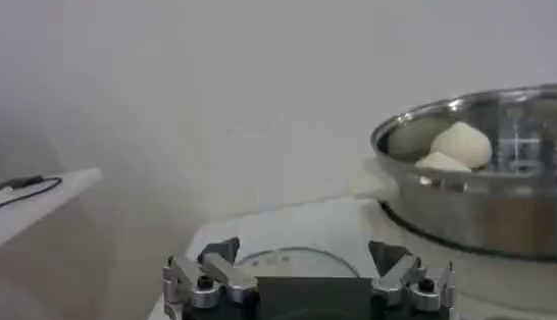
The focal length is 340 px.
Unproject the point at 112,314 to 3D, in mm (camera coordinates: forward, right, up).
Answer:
(980, -479, -447)

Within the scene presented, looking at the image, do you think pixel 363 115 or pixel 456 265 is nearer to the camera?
pixel 456 265

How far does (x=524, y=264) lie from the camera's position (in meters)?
0.255

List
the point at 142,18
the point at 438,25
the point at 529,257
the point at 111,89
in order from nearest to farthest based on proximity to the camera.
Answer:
the point at 529,257
the point at 438,25
the point at 142,18
the point at 111,89

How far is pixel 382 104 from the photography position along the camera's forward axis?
68.7 cm

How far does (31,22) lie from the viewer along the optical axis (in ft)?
2.339

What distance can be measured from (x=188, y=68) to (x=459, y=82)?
1.808 feet

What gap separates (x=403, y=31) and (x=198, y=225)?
0.635 m

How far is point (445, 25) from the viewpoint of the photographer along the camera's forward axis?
622mm

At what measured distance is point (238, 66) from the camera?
2.286 ft

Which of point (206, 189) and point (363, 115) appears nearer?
point (363, 115)

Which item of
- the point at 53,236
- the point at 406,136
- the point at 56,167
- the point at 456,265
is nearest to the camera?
the point at 456,265

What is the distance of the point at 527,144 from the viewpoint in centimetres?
42.5

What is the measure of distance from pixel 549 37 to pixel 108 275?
1.158 m

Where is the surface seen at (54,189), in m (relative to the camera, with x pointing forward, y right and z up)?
(0.599, -0.392, -0.051)

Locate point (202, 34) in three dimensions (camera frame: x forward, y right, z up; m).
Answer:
(0.683, -0.152, 0.253)

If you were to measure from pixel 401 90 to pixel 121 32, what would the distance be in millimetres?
583

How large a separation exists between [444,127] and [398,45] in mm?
253

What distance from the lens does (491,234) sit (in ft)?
0.843

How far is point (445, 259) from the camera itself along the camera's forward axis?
0.306m

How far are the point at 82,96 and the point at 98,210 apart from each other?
11.34 inches

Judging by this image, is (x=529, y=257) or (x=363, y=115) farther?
(x=363, y=115)

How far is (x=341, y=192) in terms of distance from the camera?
0.765 metres
